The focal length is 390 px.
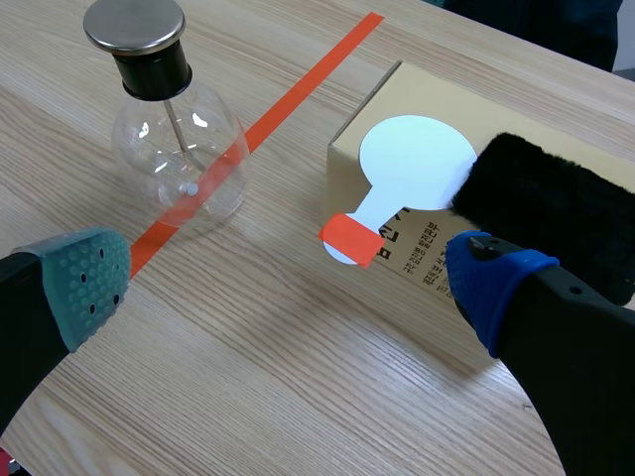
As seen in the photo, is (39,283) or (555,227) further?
(555,227)

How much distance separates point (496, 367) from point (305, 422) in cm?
13.9

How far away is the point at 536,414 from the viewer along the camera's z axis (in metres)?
0.259

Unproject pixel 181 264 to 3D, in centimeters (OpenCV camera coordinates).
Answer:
(-11.2, 2.3, 30.5)

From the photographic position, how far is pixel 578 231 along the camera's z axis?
0.639ft

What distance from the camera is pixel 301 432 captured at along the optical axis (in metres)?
0.252

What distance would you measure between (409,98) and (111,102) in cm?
30.1

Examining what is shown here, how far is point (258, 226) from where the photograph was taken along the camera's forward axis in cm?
32.2

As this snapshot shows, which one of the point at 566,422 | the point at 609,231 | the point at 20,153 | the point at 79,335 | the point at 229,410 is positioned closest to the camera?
the point at 566,422

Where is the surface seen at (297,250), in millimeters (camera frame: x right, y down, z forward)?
(-21, 12, 313)

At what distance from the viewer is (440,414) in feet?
0.848

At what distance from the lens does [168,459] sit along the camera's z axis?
24.2 centimetres

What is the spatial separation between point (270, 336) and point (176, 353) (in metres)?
0.067

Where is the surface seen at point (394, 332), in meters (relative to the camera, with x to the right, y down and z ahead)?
(0.052, 0.071, 0.284)

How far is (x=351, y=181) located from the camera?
239 millimetres

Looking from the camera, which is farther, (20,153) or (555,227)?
(20,153)

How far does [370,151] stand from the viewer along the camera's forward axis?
23.1 centimetres

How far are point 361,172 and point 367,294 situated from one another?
0.354 feet

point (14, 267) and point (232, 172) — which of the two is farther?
point (232, 172)

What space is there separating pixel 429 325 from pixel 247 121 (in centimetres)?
25.0

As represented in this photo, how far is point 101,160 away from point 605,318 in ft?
1.278

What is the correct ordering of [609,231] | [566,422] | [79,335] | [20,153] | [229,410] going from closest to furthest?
1. [566,422]
2. [79,335]
3. [609,231]
4. [229,410]
5. [20,153]

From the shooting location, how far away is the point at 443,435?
0.828ft
